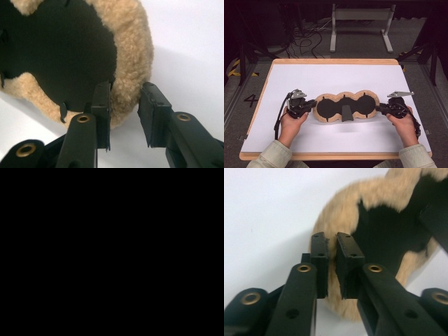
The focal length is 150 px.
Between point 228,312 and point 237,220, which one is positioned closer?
point 228,312

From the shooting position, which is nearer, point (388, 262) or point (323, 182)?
point (388, 262)

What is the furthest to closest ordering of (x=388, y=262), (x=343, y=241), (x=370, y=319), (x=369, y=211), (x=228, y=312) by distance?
(x=388, y=262) → (x=369, y=211) → (x=343, y=241) → (x=370, y=319) → (x=228, y=312)

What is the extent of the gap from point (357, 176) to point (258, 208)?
21.6 centimetres

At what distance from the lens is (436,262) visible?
23.6cm

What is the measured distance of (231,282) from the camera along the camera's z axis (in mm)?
148

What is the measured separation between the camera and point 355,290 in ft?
0.290

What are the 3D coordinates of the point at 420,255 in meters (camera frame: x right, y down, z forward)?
(0.101, 0.004, 0.193)

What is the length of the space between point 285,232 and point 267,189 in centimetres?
9.4

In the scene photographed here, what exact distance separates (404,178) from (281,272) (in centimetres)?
15.4

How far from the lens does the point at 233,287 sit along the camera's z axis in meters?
0.146

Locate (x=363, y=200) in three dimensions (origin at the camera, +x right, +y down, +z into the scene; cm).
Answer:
(2.2, -4.3, 12.9)

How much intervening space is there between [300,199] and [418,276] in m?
0.208

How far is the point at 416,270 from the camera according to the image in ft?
0.719

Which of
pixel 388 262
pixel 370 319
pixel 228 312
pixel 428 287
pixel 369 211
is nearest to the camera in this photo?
pixel 228 312

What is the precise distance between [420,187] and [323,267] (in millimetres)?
131

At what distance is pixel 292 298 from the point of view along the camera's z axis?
0.058m

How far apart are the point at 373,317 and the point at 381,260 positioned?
9.8 centimetres

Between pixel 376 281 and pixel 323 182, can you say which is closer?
pixel 376 281

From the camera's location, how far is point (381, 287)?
0.217 ft

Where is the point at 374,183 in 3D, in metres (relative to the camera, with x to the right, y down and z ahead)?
(0.032, -0.058, 0.132)

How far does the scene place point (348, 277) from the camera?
0.281 feet

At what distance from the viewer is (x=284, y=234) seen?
0.647 feet
